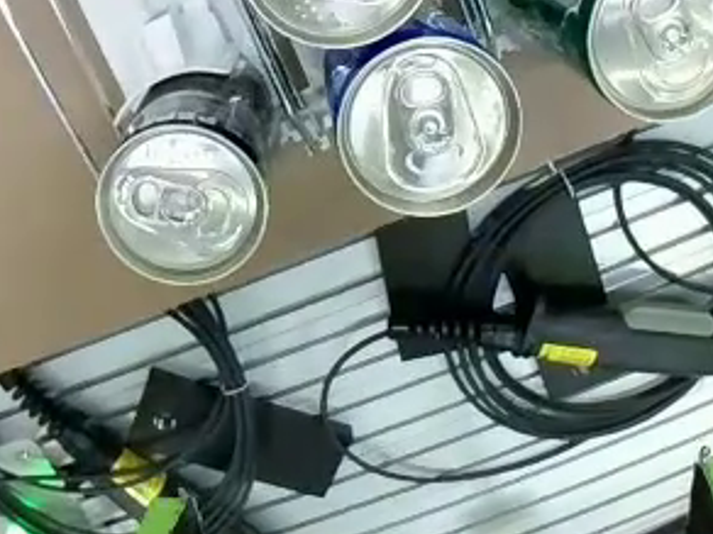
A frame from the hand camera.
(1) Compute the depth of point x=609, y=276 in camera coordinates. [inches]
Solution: 23.5
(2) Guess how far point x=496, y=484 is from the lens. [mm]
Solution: 673
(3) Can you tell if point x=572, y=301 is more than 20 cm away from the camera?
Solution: Yes.
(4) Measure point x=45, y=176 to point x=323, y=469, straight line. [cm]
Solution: 33.3
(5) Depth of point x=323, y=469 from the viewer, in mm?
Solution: 632
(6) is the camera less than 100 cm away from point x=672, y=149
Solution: Yes.
